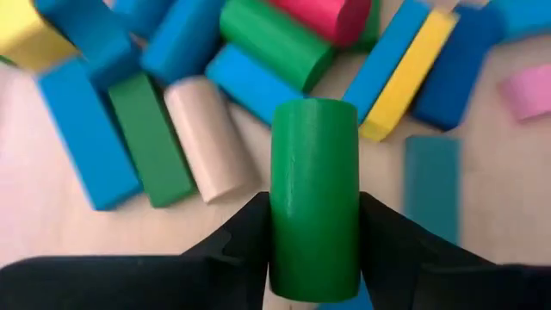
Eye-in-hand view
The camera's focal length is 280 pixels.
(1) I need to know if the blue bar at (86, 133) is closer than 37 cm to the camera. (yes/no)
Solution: Yes
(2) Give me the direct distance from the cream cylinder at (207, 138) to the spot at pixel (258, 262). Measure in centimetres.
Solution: 8.0
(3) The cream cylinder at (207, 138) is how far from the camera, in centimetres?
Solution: 13.8
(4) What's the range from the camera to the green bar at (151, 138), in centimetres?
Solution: 15.1
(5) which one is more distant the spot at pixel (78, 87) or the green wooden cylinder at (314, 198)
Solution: spot at pixel (78, 87)
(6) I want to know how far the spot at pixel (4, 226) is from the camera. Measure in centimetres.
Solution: 16.1
